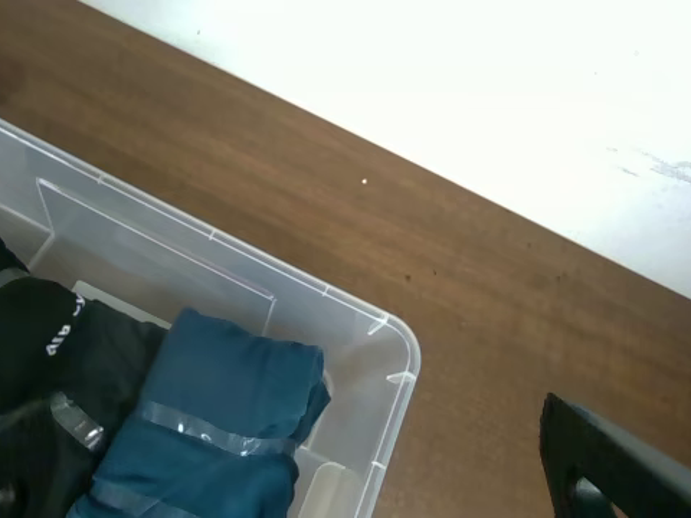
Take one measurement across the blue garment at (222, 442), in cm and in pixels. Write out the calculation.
Actual span: about 11.4 cm
Opposite edges: (137, 411), (296, 470)
Apparent span = sqrt((296 - 137)^2 + (470 - 411)^2) = 170 px
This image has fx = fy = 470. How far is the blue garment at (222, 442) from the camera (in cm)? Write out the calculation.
Depth = focal length * actual span / apparent span = 470 * 11.4 / 170 = 31.5 cm
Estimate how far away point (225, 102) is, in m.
0.51
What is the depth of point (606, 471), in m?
0.07
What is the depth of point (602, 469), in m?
0.07
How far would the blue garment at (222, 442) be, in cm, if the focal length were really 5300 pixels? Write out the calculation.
Depth = focal length * actual span / apparent span = 5300 * 11.4 / 170 = 355.4 cm
